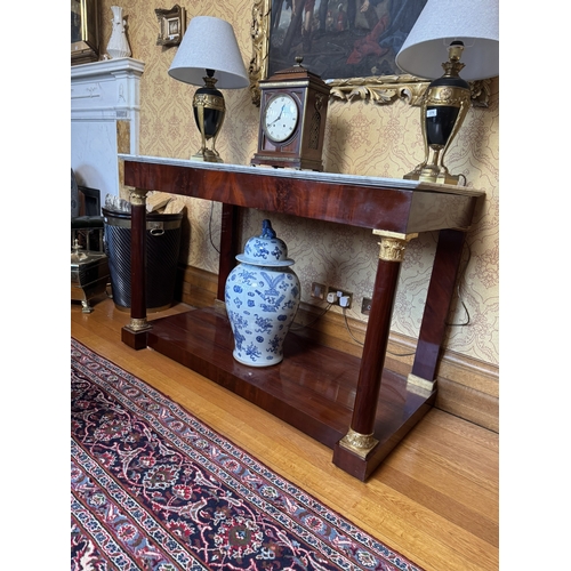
Along its longest axis, the table lamp @ (208, 71) measures 64 cm.
The width of the black metal bin is 39 cm.
The blue and white ginger jar is roughly 30 cm across.
The span of the table lamp @ (208, 71) from edge to edge is 34 cm.
In the real world, the longest dimension of the black metal bin is about 56 cm.
Seen from the camera, the table lamp @ (208, 71) lies at a depth of 246 cm.
The camera sees the ginger jar lid at a depth of 223 cm.
The true length of the blue and white ginger jar, not its pixel size, is 60 cm.
